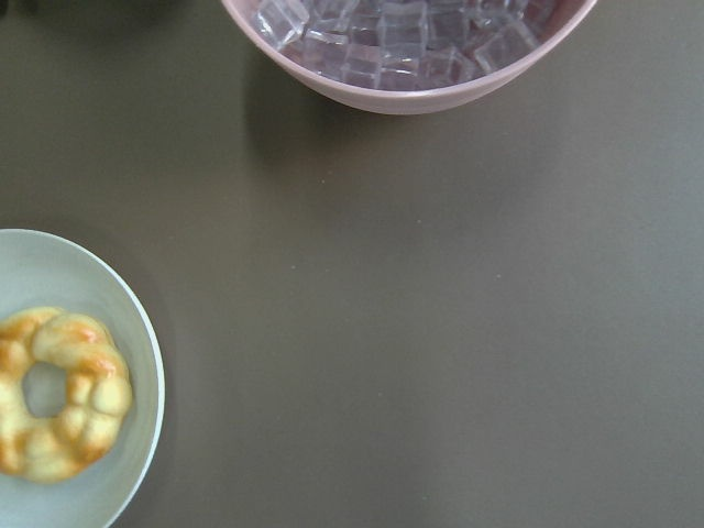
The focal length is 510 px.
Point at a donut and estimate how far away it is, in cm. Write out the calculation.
Position in the image: (50, 450)
Opposite edges: (65, 479), (66, 311)
Size in the image = sqrt((66 - 65)^2 + (479 - 311)^2) = 168 px
Actual size ≈ 10.3 cm
Distance = focal length * actual size / size in the image = 510 * 10.3 / 168 = 31.3 cm
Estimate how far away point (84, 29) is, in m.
0.350
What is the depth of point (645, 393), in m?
0.292
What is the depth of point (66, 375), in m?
0.332
